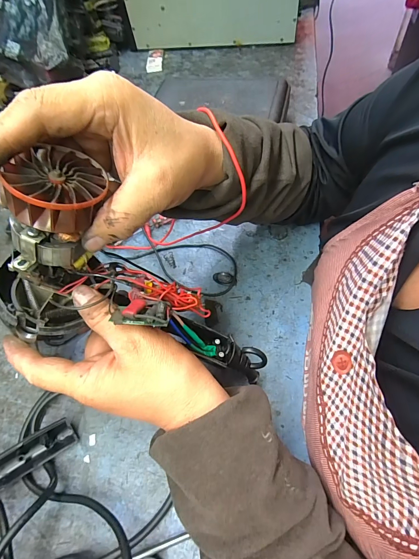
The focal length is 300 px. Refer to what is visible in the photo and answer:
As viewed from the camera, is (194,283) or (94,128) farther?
(194,283)

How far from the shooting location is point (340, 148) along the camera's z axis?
0.319 metres

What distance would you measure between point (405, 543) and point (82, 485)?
28.6 centimetres

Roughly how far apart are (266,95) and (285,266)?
288mm

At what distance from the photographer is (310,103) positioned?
588 mm

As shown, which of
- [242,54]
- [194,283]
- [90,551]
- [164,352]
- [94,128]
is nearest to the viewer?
[94,128]

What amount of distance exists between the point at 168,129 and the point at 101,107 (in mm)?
43

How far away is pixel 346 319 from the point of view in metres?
0.226

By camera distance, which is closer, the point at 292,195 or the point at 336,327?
the point at 336,327

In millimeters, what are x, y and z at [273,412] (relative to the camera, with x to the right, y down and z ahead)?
(68, 142, 325)

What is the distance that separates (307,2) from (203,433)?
1.092 m

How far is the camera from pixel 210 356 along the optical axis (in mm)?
283

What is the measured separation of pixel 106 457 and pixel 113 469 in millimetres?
15

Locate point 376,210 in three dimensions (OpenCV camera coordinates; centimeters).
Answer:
(13.9, -5.7, 25.4)

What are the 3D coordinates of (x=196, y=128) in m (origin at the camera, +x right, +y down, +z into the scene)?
(-0.010, -0.111, 0.225)

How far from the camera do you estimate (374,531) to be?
18.8 cm

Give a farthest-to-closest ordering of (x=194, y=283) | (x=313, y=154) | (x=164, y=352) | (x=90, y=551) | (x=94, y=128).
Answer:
(x=194, y=283) → (x=313, y=154) → (x=90, y=551) → (x=164, y=352) → (x=94, y=128)

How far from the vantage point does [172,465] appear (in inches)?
8.33

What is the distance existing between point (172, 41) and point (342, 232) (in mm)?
761

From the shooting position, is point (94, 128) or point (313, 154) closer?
point (94, 128)

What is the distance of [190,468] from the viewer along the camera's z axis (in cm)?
19.9

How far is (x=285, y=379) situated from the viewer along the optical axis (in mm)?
341

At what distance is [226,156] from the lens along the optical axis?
0.244m
